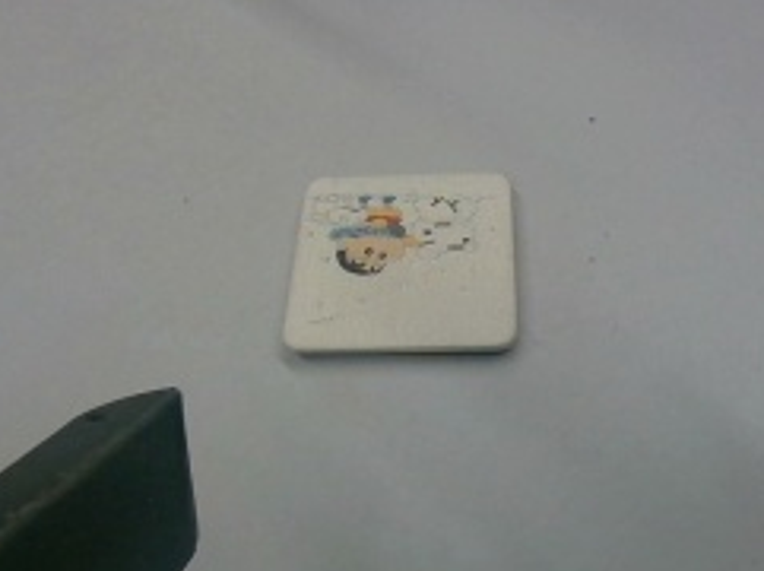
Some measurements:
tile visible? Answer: Yep.
